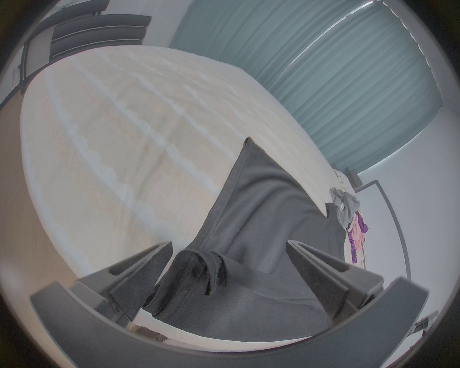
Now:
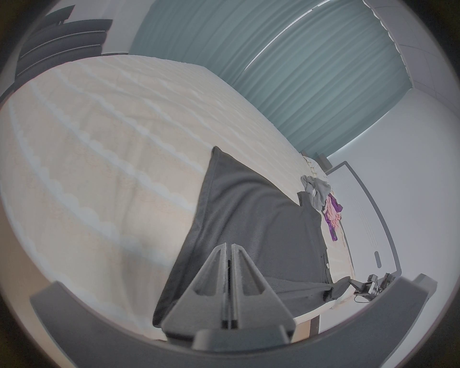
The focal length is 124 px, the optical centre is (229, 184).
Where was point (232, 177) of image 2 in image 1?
[262, 170]
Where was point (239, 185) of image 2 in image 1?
[269, 179]
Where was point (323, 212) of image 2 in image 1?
[347, 230]
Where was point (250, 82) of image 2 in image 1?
[285, 87]
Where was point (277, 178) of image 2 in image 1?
[307, 183]
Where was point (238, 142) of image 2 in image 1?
[271, 140]
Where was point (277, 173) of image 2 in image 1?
[307, 179]
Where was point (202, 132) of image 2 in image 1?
[236, 123]
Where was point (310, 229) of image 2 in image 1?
[333, 244]
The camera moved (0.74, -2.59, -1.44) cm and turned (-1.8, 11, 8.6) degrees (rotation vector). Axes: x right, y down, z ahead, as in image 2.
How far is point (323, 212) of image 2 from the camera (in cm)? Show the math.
Match in image 1: (347, 230)
Lens distortion: too large to triangulate
Depth by eye ≈ 70.8 cm
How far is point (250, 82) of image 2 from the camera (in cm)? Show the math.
Match in image 1: (285, 87)
Lens distortion: too large to triangulate
Depth by eye ≈ 122.9 cm
